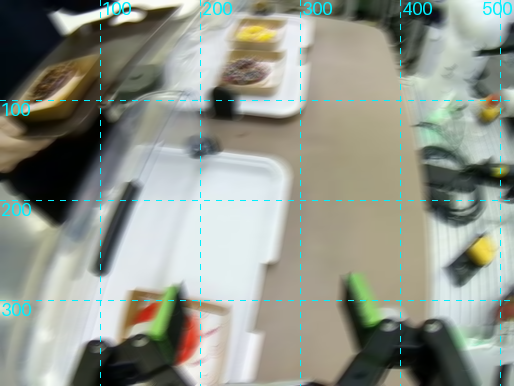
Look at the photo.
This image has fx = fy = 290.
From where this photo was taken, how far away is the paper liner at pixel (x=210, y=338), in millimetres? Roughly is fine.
363 mm

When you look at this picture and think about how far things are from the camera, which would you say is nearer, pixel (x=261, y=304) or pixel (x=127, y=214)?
pixel (x=127, y=214)

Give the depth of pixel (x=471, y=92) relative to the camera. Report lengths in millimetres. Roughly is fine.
677 mm

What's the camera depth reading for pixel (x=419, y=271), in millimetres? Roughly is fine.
401 mm

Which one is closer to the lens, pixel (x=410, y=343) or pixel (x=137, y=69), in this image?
pixel (x=410, y=343)

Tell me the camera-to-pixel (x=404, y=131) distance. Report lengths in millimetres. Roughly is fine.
546 mm

